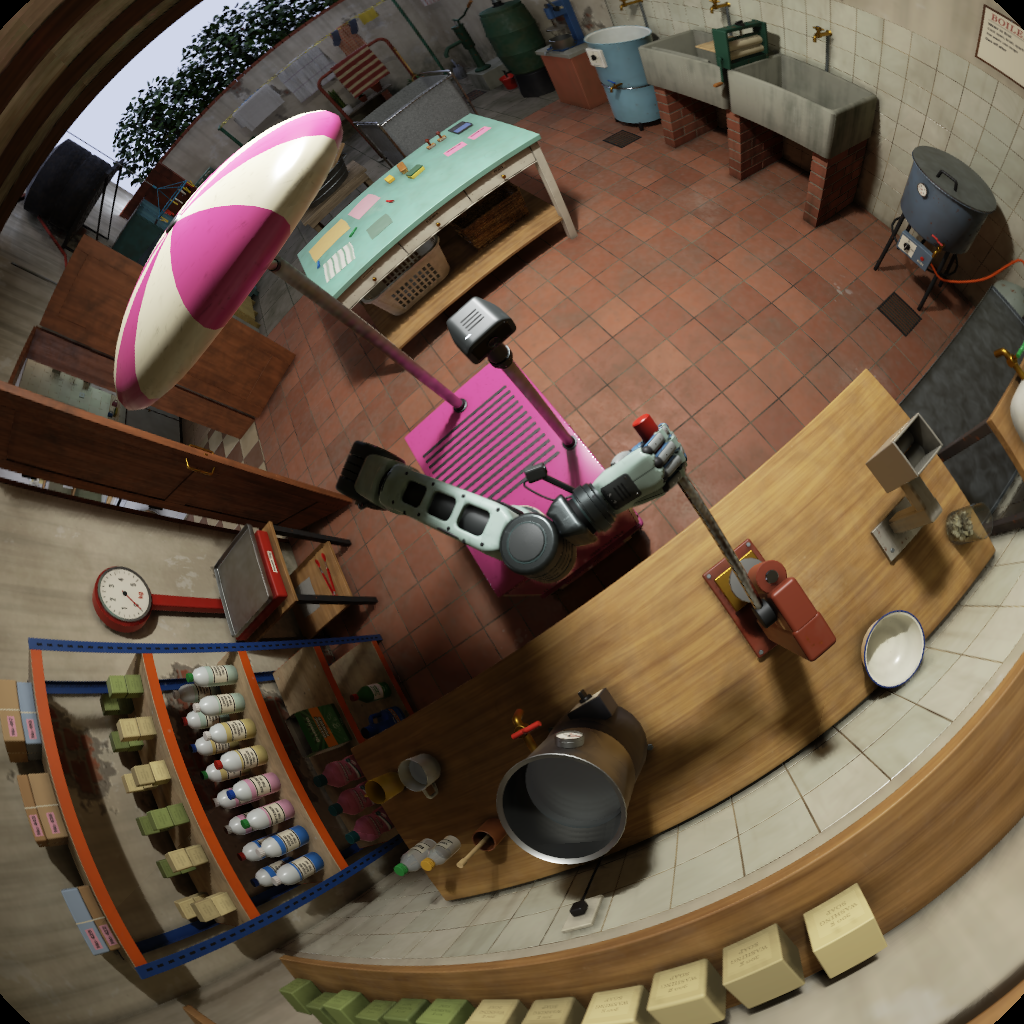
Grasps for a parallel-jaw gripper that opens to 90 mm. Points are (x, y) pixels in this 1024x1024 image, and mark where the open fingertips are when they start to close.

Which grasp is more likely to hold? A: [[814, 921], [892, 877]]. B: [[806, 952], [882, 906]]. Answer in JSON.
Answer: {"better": "B", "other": "slips"}

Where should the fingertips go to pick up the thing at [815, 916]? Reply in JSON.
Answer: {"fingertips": [[807, 952], [882, 909]]}

